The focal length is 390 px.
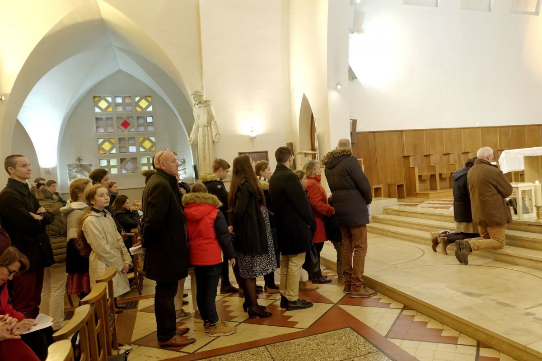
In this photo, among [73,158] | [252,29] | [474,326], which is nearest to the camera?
[474,326]

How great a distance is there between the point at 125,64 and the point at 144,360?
1358cm

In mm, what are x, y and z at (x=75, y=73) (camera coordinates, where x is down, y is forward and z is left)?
(-3624, 13148, 6613)

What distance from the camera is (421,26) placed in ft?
36.2

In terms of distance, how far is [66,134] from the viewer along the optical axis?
1447cm

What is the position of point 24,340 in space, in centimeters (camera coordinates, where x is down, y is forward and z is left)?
(73, 177, 112)

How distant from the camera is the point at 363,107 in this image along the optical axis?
10695 mm

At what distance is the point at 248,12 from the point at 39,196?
7.80m

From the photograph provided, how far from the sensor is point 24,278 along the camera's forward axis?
3250mm

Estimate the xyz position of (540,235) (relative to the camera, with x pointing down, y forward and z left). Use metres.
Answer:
(0.66, 4.71, -3.27)

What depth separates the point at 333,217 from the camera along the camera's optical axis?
4.37 m

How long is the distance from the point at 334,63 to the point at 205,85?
361cm

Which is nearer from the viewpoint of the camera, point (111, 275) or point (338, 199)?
point (111, 275)

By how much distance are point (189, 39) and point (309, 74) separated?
11.9 ft

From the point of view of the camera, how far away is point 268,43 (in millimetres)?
10633

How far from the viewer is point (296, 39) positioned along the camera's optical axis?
10.3m

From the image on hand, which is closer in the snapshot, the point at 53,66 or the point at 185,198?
the point at 185,198

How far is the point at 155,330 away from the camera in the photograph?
11.5ft

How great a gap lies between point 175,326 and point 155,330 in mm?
517

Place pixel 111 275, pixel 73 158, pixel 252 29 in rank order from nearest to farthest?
1. pixel 111 275
2. pixel 252 29
3. pixel 73 158

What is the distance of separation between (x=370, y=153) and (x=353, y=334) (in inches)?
318

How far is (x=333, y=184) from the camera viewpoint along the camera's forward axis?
408cm
